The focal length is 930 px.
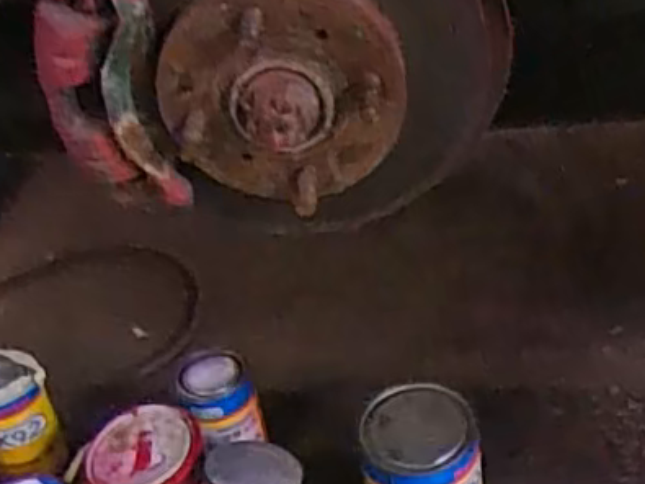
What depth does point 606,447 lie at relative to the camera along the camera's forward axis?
3.054 ft

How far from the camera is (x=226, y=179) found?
0.568m

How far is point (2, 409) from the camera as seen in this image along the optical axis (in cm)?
92.0

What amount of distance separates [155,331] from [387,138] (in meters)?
0.965

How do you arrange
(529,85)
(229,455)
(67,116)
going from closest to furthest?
(67,116) < (229,455) < (529,85)

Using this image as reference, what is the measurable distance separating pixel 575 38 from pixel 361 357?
85.0 centimetres

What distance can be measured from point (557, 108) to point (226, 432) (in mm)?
455

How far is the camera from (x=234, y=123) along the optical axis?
1.746 ft

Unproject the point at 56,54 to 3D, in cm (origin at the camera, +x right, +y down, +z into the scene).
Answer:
(-14.3, -10.0, 52.0)

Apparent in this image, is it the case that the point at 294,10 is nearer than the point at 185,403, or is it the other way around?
the point at 294,10

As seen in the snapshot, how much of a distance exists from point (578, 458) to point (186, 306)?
2.327 feet

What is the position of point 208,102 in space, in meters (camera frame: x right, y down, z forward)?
(-0.062, -0.076, 0.524)

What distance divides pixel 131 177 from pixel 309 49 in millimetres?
141

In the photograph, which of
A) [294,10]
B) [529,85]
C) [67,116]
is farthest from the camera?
[529,85]

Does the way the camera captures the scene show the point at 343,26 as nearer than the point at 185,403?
Yes

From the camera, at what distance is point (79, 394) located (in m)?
1.402

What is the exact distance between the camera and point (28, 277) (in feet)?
5.027

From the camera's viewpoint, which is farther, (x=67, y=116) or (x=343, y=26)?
(x=67, y=116)

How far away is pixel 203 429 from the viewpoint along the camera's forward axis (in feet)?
2.863

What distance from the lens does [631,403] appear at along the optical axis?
975 mm

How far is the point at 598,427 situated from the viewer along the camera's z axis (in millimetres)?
956

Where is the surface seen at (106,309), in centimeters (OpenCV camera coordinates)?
(-33.4, 10.7, 147.3)

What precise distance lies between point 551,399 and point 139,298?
0.720m
